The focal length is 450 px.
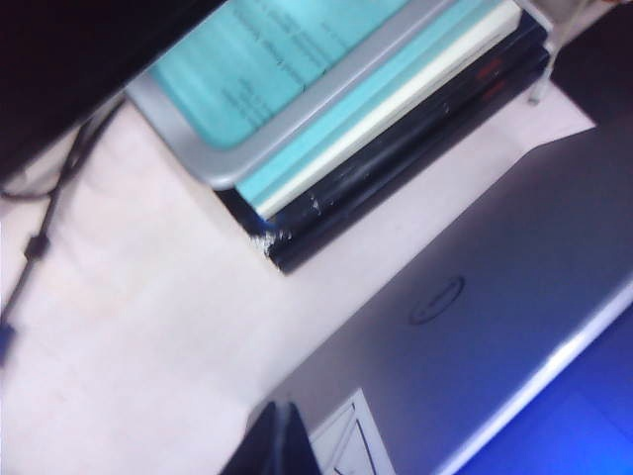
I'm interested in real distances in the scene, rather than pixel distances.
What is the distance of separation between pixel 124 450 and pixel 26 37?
329 mm

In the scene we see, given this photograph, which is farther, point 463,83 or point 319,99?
point 463,83

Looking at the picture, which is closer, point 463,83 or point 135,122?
point 463,83

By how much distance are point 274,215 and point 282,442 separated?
26.8 centimetres

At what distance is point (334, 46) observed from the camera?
31.0cm

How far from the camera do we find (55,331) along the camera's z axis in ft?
1.319

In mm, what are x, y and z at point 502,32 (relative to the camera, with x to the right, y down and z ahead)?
(134, -156, 341)

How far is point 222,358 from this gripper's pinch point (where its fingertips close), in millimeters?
303

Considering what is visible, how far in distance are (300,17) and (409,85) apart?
0.091 m

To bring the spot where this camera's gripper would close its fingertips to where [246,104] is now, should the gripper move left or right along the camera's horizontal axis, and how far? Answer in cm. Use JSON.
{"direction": "left", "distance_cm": 4.5}

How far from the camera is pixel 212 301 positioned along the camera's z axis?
1.280 feet

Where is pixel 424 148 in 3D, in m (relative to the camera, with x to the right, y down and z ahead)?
(0.081, -0.073, 0.364)

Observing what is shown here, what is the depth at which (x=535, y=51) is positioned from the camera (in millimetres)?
362

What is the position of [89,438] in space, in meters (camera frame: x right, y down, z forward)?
(-0.200, 0.170, 0.383)

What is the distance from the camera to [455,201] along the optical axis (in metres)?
0.380

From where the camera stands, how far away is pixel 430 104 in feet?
1.144

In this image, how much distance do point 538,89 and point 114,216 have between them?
0.389m

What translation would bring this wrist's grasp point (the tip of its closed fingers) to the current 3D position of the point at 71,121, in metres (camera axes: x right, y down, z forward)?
(-0.120, -0.098, 0.136)

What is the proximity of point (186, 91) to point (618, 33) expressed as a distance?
0.364m

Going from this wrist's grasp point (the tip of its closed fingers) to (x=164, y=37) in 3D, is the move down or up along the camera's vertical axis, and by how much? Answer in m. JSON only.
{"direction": "up", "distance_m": 0.139}

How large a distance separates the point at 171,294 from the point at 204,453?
13.5cm

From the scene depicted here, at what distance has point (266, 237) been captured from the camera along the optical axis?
13.56 inches

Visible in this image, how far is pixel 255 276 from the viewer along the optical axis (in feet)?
1.277

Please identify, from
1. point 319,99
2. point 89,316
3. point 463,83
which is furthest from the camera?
point 89,316

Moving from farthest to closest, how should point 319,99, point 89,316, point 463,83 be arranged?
point 89,316 → point 463,83 → point 319,99

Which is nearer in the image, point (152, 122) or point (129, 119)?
point (152, 122)

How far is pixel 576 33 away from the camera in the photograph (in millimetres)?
390
